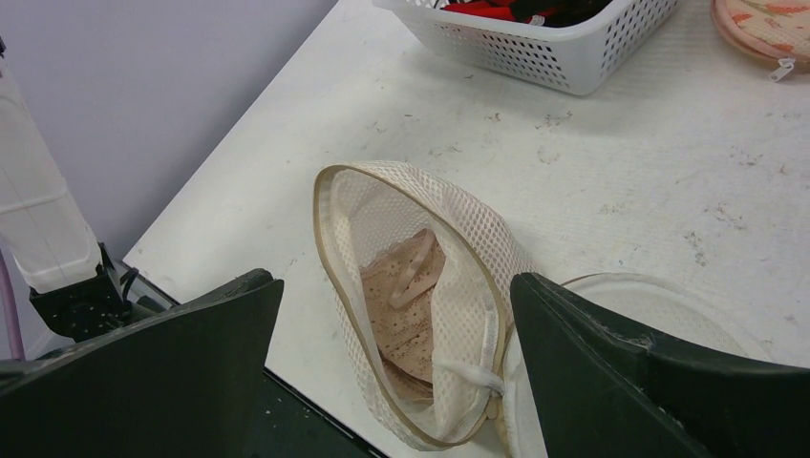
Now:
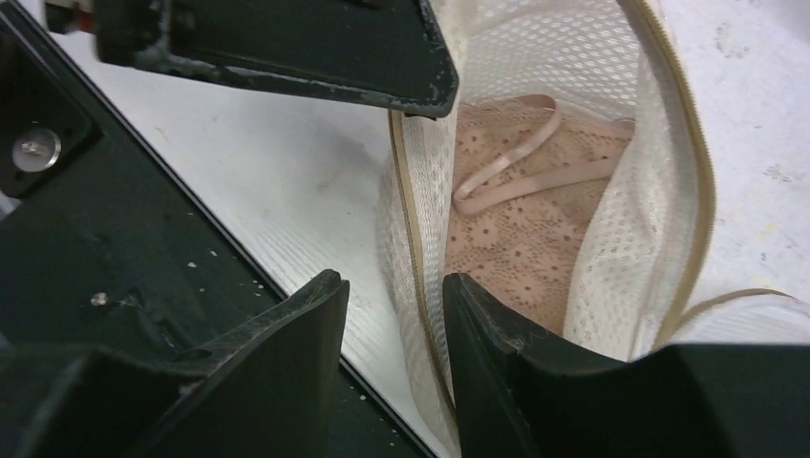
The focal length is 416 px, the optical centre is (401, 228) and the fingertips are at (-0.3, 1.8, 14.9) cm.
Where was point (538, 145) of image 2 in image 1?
[425, 256]
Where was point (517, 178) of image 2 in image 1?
[425, 278]
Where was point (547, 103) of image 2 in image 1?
[423, 233]
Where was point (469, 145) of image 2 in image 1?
[390, 270]
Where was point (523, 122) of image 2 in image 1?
[417, 247]
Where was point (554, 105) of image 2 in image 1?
[426, 229]
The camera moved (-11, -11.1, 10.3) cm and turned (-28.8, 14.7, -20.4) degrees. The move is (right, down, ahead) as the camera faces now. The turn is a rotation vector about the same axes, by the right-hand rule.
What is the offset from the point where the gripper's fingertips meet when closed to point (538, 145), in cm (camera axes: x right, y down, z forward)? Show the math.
Match in image 1: (425, 256)
Lens distortion: small
Without the rotation = (425, 256) rotated by (28.8, -14.7, 20.4) degrees = (342, 23)
Shift in x = 342 - 538 = -196 px
Pixels from centre = 342 - 401 = -59 px
Depth = (focal length × move right - pixels from centre × move ahead) / shift = (416 × (-11) - (-59) × 10.3) / (-196) = (-4576 - (-607.7)) / (-196) = -3968.3 / (-196) = 20.2 cm
Right of the camera = (x - centre x) × depth / focal length = (538 - 401) × 20.2 / 416 = 6.7 cm
Down from the camera = (y - centre y) × depth / focal length = (145 - 228) × 20.2 / 416 = -4.0 cm
Offset = (right, down, depth) - fingertips = (6.7, -4.0, 20.2) - (-0.3, 1.8, 14.9) = (7.0, -5.8, 5.3) cm
Would closing now pinch that exact spot? no
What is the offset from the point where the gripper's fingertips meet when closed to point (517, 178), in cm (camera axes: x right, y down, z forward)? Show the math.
Match in image 1: (425, 278)
Lens distortion: small
Without the rotation = (425, 278) rotated by (28.8, -14.7, 20.4) degrees = (334, 48)
Shift in x = 334 - 517 = -183 px
Pixels from centre = 334 - 401 = -67 px
Depth = (focal length × move right - pixels from centre × move ahead) / shift = (416 × (-11) - (-67) × 10.3) / (-183) = (-4576 - (-690.1)) / (-183) = -3885.9 / (-183) = 21.2 cm
Right of the camera = (x - centre x) × depth / focal length = (517 - 401) × 21.2 / 416 = 5.9 cm
Down from the camera = (y - centre y) × depth / focal length = (178 - 228) × 21.2 / 416 = -2.5 cm
Offset = (right, down, depth) - fingertips = (5.9, -2.5, 21.2) - (-0.3, 1.8, 14.9) = (6.2, -4.3, 6.3) cm
Would closing now pinch that exact spot? no
